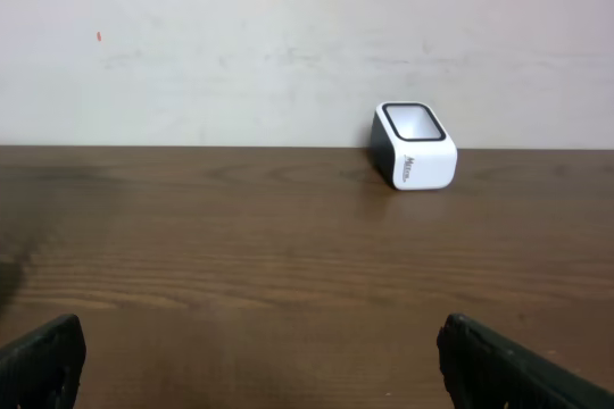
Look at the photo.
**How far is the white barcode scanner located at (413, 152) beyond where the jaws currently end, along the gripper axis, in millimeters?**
Roughly 385 mm.

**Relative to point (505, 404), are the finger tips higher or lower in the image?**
Higher.

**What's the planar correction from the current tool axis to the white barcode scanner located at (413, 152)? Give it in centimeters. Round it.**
20 cm right / 8 cm down.

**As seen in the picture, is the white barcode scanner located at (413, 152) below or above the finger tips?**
Above.

